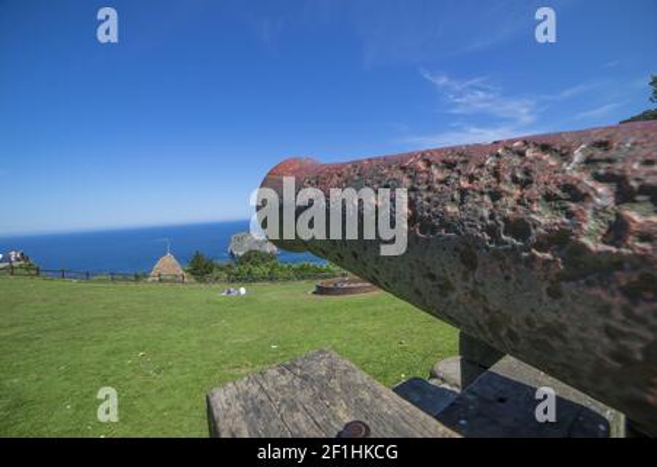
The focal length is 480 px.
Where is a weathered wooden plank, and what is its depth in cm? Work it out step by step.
Position in the image: (313, 403)
Edges: (208, 400), (453, 432)
Size in the image = √((453 − 208)² + (432 − 400)²) = 247 px
Real size ≈ 28.0 cm
Distance from the camera = focal length × real size ÷ size in the image = 480 × 28.0 ÷ 247 = 54.4 cm
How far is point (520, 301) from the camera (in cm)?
50.2
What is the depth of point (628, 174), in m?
0.48
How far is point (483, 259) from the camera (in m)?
0.51
